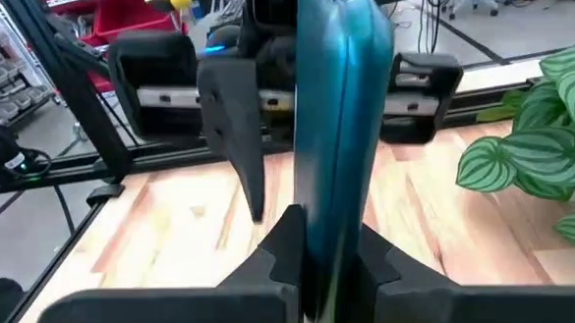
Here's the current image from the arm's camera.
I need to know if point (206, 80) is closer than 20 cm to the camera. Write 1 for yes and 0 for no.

1

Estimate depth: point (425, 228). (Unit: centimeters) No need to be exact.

around 34 cm

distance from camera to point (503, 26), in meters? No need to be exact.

around 2.85 m

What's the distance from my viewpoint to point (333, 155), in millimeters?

around 59 mm

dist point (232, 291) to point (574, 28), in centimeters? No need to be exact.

around 355 cm

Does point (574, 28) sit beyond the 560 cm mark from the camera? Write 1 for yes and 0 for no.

0

